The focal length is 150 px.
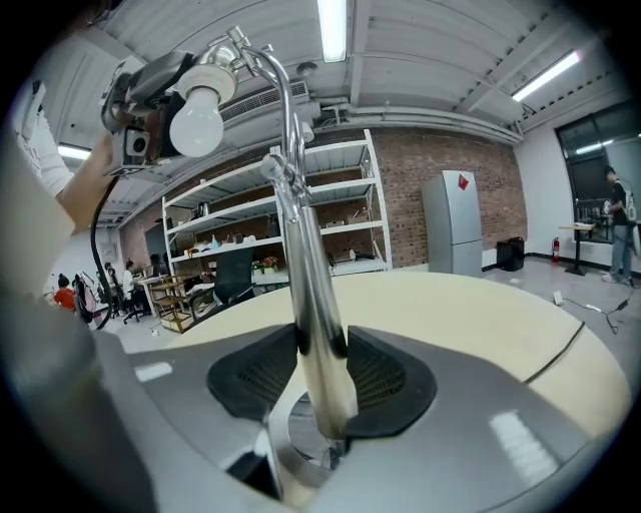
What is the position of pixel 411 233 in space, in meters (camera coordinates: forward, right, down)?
(1.922, 1.236, -0.254)

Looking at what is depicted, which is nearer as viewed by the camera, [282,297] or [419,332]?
[419,332]

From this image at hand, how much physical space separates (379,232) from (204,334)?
2.01m

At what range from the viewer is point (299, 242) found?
0.299 ft

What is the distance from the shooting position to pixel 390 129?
5.797 feet

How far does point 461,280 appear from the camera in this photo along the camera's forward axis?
0.43 metres

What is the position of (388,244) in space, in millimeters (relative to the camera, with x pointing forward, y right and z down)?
(1346, 615, -68)

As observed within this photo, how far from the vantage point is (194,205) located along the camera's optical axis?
2.00 m

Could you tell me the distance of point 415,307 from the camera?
0.37m

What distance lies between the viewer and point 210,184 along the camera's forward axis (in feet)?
4.85

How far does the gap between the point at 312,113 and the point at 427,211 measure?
1924mm

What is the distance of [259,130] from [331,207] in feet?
4.71

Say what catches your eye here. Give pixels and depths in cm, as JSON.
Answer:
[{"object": "stem", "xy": [311, 300], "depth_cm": 8.8}]

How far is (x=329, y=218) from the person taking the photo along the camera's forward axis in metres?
2.01

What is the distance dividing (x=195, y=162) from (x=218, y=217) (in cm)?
175.6

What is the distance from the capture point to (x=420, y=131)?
1.71 m

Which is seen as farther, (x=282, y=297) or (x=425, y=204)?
(x=425, y=204)
